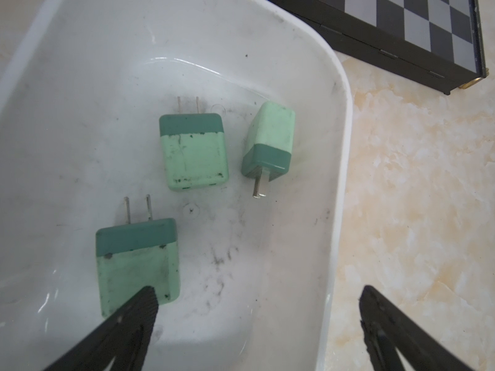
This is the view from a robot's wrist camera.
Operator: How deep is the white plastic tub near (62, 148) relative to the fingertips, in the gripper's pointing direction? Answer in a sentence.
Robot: The fingertips would come level with the white plastic tub near (62, 148) after a forward move of 4.8 cm.
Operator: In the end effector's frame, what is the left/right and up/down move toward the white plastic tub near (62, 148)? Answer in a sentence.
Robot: To line the gripper up with the white plastic tub near (62, 148) in its own frame, it should move 10.9 cm to the left and 5.2 cm up.
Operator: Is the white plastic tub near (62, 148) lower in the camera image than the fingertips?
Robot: No.
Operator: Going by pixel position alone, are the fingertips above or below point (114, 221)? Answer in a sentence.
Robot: The fingertips appear below point (114, 221) in the photo.
